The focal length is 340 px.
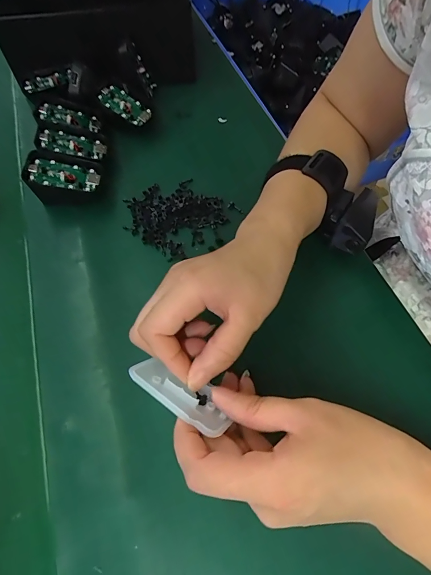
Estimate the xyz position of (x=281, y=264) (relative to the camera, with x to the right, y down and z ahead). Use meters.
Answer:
(0.045, -0.016, 0.231)

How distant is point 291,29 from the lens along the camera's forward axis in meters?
0.713

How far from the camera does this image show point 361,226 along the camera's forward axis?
0.277m

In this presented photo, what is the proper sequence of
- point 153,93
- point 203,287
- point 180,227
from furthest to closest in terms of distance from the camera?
point 153,93
point 180,227
point 203,287

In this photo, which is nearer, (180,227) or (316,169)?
(316,169)

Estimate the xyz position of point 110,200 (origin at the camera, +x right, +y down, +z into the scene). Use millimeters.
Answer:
(-106, -88, 344)

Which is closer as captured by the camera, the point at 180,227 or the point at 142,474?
the point at 142,474

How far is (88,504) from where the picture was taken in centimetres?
22.1

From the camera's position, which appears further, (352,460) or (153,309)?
(153,309)

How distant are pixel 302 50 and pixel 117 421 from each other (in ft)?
2.563

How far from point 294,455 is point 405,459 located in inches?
2.09

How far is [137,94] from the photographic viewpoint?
406 mm

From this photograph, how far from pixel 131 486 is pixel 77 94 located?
389 millimetres

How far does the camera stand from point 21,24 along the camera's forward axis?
366 mm

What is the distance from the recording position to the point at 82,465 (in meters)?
0.235

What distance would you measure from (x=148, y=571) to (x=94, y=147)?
366 millimetres

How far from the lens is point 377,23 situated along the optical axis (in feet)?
0.767

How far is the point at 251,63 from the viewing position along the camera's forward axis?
2.242 feet

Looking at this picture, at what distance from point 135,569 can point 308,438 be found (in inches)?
5.41

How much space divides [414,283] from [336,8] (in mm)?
700

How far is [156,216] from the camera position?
1.099 ft

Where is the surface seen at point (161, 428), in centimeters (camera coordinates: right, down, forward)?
(-3.9, 10.3, 24.8)

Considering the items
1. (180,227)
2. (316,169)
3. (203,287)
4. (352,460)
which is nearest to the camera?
(352,460)
